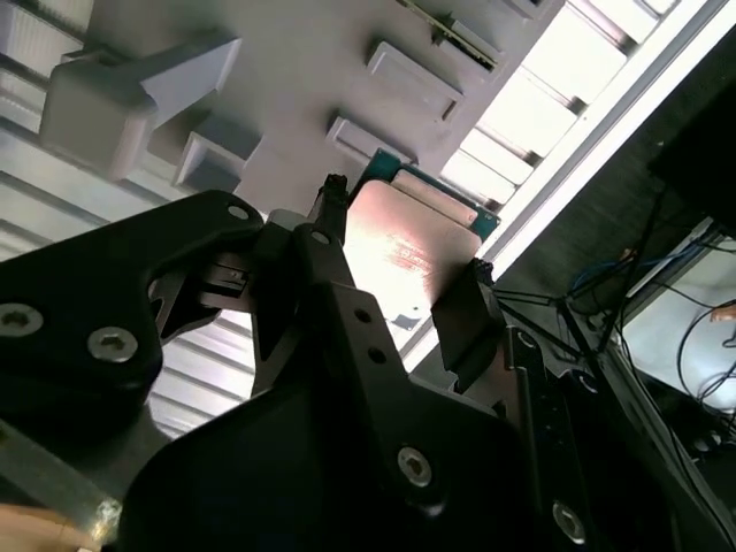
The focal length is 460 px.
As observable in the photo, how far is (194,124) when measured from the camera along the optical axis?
0.283 metres

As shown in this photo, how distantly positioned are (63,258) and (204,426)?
3.6 cm

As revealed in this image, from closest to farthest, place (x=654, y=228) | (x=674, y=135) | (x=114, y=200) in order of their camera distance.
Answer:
(x=114, y=200)
(x=674, y=135)
(x=654, y=228)

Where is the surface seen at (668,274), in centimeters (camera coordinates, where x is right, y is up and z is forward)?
(78.7, -0.1, 117.5)

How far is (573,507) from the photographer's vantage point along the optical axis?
6.9 cm

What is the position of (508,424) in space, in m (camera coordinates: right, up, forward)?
(0.028, -0.029, 0.088)

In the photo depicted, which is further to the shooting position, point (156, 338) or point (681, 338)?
point (681, 338)

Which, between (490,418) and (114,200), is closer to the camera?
(490,418)

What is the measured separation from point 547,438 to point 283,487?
4.8 cm

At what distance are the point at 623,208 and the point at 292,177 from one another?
1.205m

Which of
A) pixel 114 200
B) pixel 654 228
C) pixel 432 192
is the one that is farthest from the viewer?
pixel 654 228

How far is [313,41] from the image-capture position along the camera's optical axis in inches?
10.05

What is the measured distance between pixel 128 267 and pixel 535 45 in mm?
262

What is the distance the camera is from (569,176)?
0.989 feet

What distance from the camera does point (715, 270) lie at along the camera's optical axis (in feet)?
3.820

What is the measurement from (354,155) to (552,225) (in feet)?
3.696

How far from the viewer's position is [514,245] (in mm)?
332

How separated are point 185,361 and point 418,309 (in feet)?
1.032

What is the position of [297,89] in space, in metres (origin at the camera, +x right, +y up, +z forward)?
(-0.041, 0.109, 0.269)

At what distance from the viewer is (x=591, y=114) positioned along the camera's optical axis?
0.280 metres

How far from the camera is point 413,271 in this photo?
14.7cm

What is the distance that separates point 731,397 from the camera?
143.5cm

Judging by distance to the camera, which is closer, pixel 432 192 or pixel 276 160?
pixel 432 192
